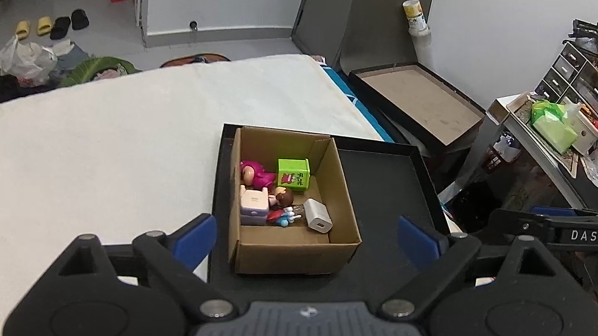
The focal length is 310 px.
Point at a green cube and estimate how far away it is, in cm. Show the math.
Location: (294, 173)
Opposite edges: (277, 173), (310, 175)
Size in pixels = √((310 - 277)² + (175 - 173)²) = 33 px
Physical size ≈ 5.4 cm
Depth = focal length × physical size / size in pixels = 310 × 5.4 / 33 = 50.7 cm
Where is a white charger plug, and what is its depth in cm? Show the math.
Location: (318, 220)
Opposite edges: (309, 198), (323, 233)
Size in pixels = √((323 - 309)² + (233 - 198)²) = 38 px
Physical size ≈ 6.0 cm
Depth = focal length × physical size / size in pixels = 310 × 6.0 / 38 = 48.9 cm
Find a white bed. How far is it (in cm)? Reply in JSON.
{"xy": [102, 149], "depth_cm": 48.0}
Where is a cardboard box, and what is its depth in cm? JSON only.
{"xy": [294, 253], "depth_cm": 36.5}
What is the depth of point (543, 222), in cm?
16.1
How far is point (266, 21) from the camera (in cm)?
181.6
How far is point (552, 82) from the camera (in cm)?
63.9
